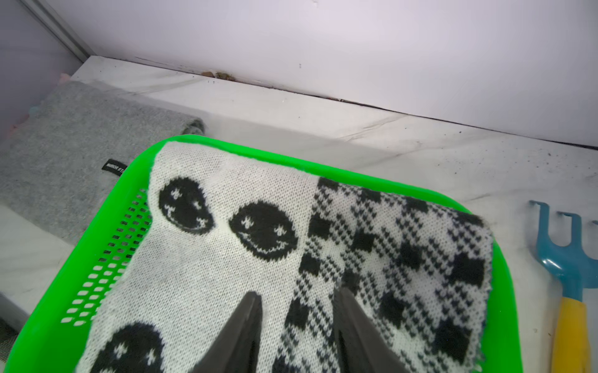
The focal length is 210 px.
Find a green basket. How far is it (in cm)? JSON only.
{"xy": [48, 347], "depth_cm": 18.2}
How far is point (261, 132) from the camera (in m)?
0.360
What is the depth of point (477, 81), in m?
0.287
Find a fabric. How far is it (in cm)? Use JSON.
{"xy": [256, 226], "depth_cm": 19.2}
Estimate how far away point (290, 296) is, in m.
0.181
